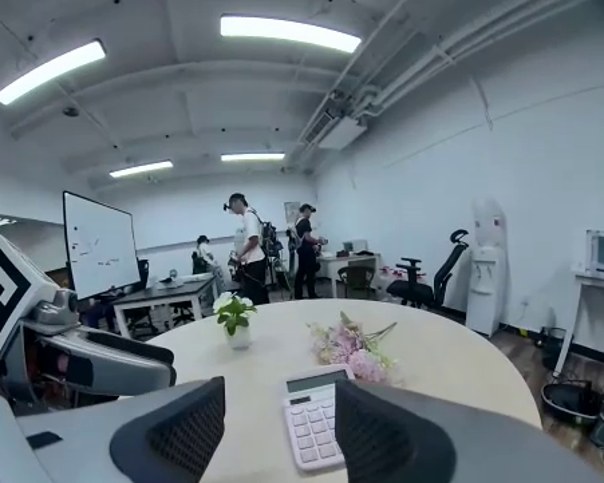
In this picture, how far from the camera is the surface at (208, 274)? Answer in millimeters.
2242 millimeters

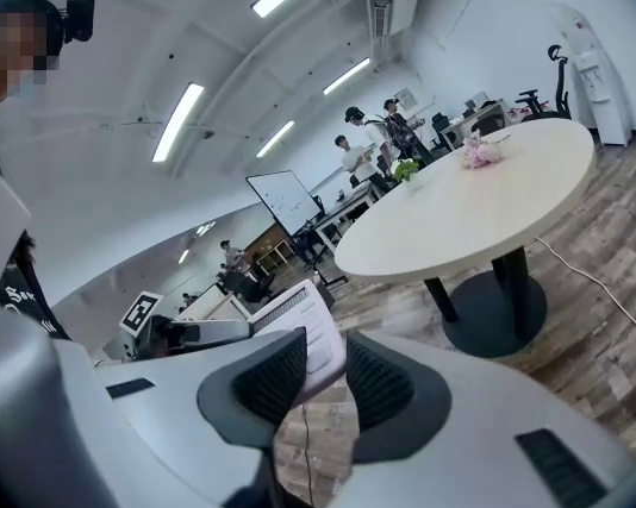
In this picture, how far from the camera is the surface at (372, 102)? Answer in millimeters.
3755 millimeters

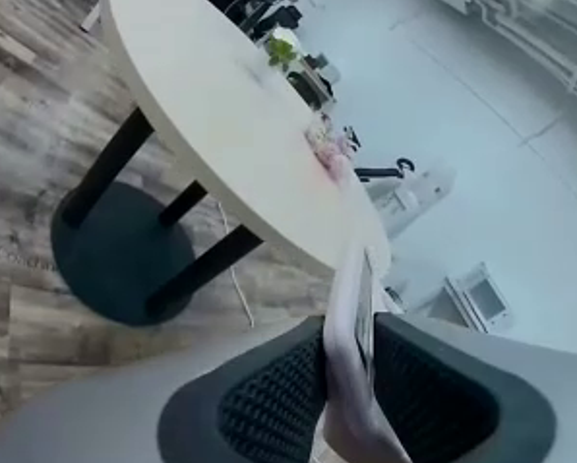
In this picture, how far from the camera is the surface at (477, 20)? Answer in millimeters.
2778 millimeters

